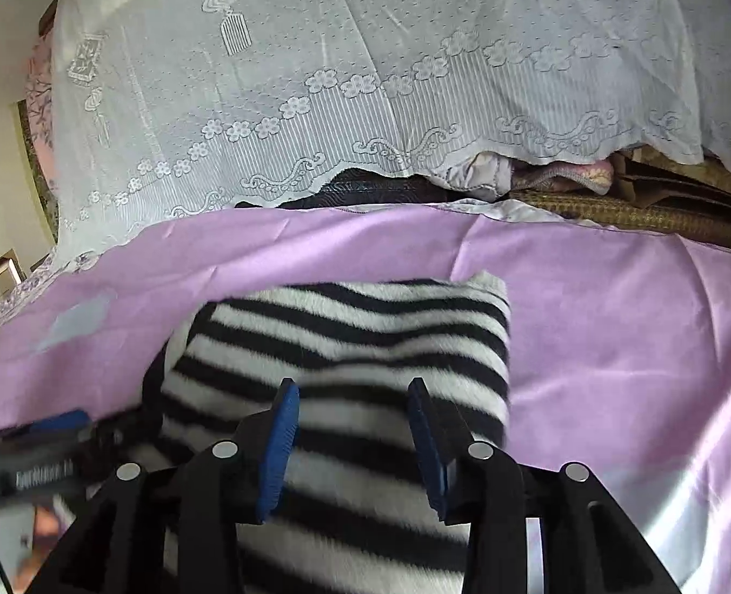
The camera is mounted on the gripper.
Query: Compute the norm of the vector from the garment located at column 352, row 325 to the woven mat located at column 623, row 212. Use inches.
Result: 16.4 in
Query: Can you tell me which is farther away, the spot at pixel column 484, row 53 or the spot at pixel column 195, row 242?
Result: the spot at pixel column 195, row 242
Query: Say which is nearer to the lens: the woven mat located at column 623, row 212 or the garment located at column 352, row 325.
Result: the garment
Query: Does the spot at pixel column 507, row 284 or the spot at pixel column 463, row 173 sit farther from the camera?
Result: the spot at pixel column 463, row 173
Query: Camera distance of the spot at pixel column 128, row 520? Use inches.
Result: 1.8 in
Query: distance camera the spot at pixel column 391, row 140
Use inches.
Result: 18.4 in
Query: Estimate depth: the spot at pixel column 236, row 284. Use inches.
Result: 12.9 in
